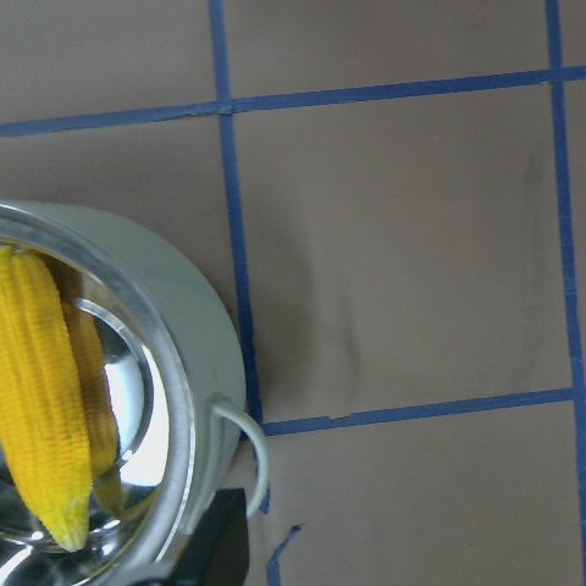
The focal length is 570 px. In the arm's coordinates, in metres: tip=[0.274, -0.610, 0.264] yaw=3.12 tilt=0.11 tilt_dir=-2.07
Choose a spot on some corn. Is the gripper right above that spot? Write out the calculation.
Corn: pixel (31, 383)
Where the gripper would land: (375, 371)
Error right in the image ≈ -0.199 m
Error up in the image ≈ 0.011 m (measured in the arm's xy plane; from this camera angle, the point appears below the landing spot)
Image right, in the arm's axes = (cos(yaw), sin(yaw)) = (cos(3.12), sin(3.12)) = (-1.000, 0.022)
Image up, in the arm's axes = (-sin(yaw), cos(yaw)) = (-0.022, -1.000)
Move = error right · image right + error up · image up = -0.199 · (-1.000, 0.022) + 0.011 · (-0.022, -1.000) = (0.199, -0.015) m
Target = tip + move = (0.274, -0.610) + (0.199, -0.015) = (0.473, -0.625) m
Distance to move = √(0.199² + (-0.015)²) = 0.200 m
Lined up (within 0.02 m)? 0.200 ≥ 0.02, so no
